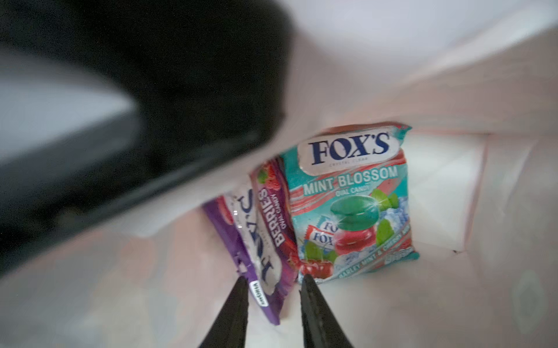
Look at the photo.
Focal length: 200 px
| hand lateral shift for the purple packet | 2 cm left. |
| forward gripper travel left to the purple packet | 4 cm. |
